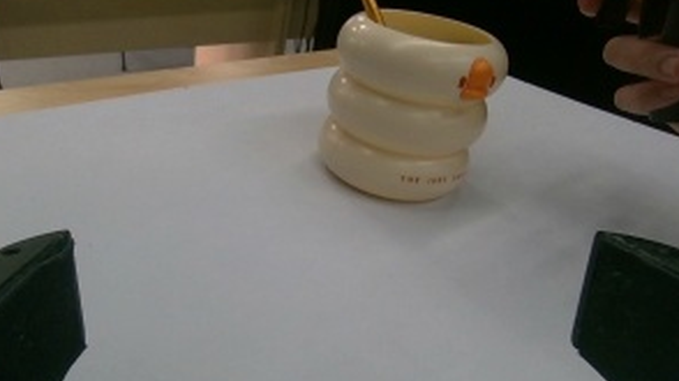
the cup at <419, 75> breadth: 0.097 meters
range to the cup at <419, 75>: 0.273 meters
